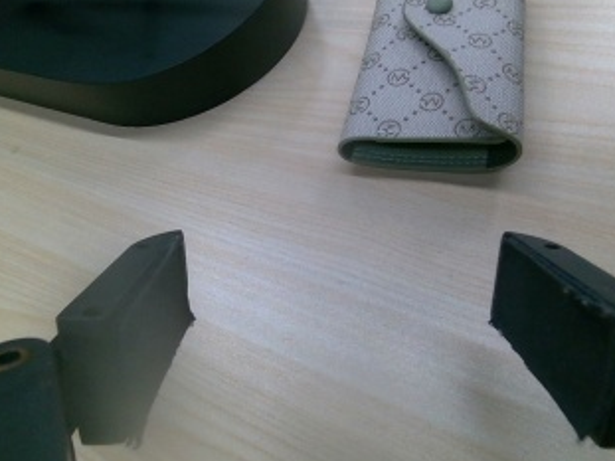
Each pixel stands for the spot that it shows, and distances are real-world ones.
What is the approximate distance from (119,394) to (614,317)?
76 millimetres

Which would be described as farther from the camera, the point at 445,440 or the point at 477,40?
the point at 477,40

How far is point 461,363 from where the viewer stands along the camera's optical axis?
0.429ft

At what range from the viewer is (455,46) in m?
0.157

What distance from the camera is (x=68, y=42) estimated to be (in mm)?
276

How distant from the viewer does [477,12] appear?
167 mm

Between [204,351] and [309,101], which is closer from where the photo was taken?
[204,351]

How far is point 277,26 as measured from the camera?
210 millimetres

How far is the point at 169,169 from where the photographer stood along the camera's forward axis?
0.199 metres

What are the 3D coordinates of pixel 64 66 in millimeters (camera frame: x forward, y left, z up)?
(263, 151, 102)

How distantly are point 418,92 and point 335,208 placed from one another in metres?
0.053

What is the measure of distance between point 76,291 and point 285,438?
0.351 feet

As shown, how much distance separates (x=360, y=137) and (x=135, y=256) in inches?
3.97

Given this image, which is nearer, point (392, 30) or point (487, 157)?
point (487, 157)

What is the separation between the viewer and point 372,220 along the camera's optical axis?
161mm

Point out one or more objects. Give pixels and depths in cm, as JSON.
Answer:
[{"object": "key pouch", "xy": [438, 76], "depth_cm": 16.1}]

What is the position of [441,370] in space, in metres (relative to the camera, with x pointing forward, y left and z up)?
(0.131, -0.041, -0.043)

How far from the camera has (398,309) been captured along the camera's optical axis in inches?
5.63
